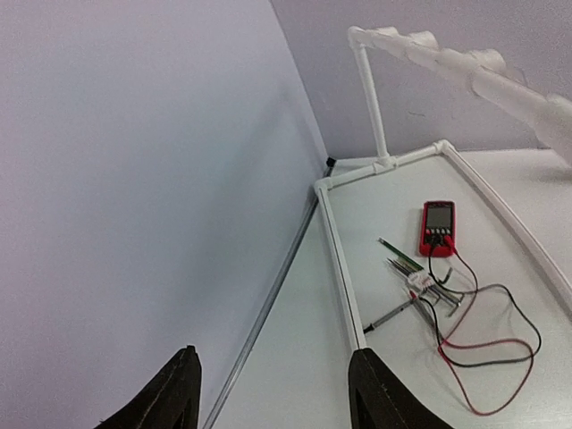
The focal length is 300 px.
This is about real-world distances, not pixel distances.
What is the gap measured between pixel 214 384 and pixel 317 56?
0.828 metres

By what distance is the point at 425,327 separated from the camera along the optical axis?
1.441 feet

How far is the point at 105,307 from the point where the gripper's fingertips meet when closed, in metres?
0.327

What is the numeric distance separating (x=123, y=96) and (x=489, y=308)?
0.650 m

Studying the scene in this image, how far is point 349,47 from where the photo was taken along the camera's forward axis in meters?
0.721

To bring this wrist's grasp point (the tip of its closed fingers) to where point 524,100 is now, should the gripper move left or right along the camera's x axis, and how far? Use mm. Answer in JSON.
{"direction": "right", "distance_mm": 173}

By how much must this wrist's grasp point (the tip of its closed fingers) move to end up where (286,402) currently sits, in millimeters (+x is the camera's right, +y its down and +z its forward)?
(14, 266, 339)

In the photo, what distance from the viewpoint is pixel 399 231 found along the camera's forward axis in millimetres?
623

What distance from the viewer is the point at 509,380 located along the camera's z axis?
307 mm

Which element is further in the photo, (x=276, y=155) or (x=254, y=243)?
(x=276, y=155)

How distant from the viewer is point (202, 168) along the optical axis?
0.494m

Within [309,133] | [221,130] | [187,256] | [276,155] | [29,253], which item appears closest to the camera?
[29,253]

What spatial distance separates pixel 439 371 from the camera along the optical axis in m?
0.374

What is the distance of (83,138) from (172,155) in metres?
0.146

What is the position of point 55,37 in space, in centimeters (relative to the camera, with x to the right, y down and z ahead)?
(-27.0, -20.8, 26.0)

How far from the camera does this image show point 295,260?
2.239ft

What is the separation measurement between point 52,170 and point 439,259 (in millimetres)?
634

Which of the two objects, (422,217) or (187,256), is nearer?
(187,256)

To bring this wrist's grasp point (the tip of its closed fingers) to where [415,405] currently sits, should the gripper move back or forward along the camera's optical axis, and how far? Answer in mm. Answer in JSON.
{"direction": "back", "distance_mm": 34}

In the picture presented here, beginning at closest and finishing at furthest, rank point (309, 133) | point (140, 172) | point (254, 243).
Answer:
point (140, 172)
point (254, 243)
point (309, 133)

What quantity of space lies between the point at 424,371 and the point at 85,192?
0.533 meters

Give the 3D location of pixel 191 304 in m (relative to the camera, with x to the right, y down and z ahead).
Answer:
(-0.139, 0.153, 0.460)

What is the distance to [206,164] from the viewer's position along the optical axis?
50.2 centimetres

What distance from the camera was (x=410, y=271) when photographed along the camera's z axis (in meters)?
0.533

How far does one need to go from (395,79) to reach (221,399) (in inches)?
33.45

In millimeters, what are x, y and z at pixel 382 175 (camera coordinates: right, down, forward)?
(286, -92, 797)

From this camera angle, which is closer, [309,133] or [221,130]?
[221,130]
